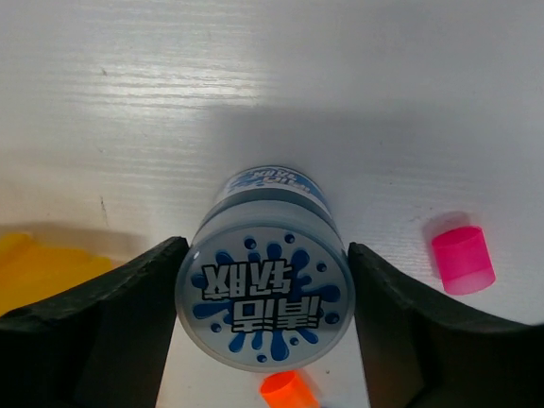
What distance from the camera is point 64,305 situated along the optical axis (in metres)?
0.082

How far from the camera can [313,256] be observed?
12.4 cm

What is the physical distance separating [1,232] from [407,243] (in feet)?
0.723

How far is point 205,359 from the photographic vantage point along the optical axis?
0.747ft

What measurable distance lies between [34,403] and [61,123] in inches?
6.03

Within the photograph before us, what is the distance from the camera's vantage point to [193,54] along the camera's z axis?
170 millimetres

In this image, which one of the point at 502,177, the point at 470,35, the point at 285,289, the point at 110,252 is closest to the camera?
the point at 285,289

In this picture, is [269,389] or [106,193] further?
[269,389]

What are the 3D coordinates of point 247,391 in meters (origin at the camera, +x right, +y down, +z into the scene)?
(-0.015, 0.120, 0.235)

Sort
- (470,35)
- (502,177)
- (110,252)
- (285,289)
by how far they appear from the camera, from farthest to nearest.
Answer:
(110,252), (502,177), (470,35), (285,289)

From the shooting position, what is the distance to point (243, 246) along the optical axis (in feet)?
0.403

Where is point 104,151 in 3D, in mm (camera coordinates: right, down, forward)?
(-84, -26, 186)

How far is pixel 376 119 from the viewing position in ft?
0.583

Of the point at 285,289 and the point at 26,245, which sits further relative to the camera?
the point at 26,245

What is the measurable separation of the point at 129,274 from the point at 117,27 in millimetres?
121

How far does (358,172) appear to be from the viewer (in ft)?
0.611

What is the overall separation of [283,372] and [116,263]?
119 millimetres

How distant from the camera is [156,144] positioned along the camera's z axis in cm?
18.5

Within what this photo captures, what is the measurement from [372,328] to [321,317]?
0.029 metres

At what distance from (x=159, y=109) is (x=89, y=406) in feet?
0.444

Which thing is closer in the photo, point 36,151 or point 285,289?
point 285,289

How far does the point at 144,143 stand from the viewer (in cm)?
18.4

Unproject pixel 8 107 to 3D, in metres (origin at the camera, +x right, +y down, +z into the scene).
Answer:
(-0.127, -0.047, 0.181)
